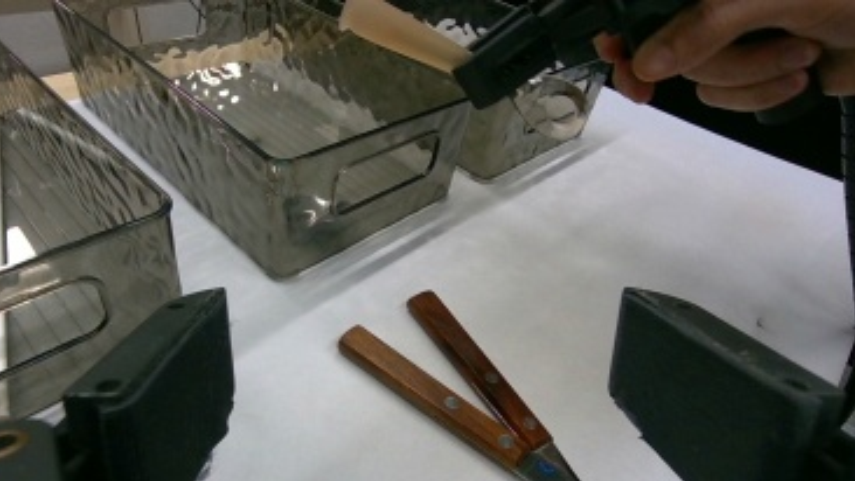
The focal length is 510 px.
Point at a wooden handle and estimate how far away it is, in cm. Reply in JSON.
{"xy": [363, 349], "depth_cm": 24.1}
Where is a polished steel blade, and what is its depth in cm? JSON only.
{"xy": [543, 470], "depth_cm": 21.0}
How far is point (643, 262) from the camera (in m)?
0.336
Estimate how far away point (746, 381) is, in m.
0.066
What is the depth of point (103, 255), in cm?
18.2
